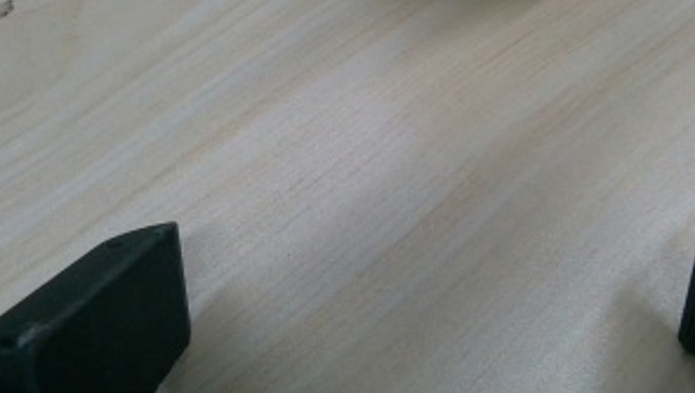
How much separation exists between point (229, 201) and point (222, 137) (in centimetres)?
1.7

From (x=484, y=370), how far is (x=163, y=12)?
121mm

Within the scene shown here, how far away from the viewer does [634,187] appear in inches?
4.28

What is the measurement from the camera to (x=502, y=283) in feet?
0.332

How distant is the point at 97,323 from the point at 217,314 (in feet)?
0.130

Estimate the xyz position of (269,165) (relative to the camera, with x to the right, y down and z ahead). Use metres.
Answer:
(-0.017, -0.007, 0.118)

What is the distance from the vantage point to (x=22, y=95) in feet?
0.432

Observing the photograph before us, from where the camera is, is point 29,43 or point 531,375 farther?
point 29,43

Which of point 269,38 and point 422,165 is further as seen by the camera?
point 269,38

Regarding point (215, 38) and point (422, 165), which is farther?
point (215, 38)

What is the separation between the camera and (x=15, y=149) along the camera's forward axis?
12.4 centimetres

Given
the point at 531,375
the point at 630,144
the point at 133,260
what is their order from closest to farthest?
1. the point at 133,260
2. the point at 531,375
3. the point at 630,144

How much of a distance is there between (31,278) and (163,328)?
47mm

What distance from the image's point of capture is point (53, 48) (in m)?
0.138

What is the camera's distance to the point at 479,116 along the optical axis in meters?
0.120

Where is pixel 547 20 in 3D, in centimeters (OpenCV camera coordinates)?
(5.3, -4.7, 13.3)

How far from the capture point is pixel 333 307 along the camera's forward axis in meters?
0.102

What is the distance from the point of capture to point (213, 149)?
12.1 cm

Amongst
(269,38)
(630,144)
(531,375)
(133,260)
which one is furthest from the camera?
(269,38)

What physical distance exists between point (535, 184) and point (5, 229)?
11.5 cm

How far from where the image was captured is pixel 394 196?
11.2cm

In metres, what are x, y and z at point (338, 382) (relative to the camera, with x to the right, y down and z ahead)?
(-0.002, 0.035, 0.095)

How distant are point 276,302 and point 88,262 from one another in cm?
3.9
